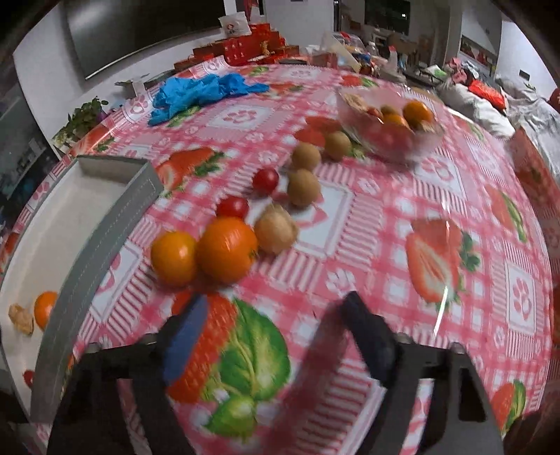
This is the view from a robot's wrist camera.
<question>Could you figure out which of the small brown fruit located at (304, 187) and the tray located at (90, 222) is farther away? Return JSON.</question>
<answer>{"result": "tray"}</answer>
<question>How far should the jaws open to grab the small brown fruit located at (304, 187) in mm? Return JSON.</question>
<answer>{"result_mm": 24}</answer>
